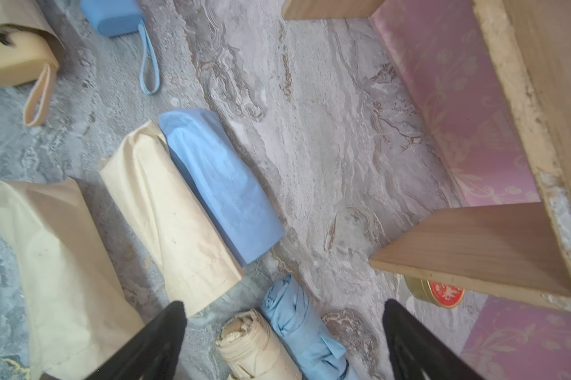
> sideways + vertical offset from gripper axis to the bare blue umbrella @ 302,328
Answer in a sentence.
To center the bare blue umbrella @ 302,328 on the tool axis, the gripper moves 0.023 m right and 0.144 m down.
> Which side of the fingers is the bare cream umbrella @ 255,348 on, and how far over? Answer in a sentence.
That's 0.024 m left.
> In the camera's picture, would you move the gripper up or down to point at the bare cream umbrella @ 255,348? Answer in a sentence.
Go down.
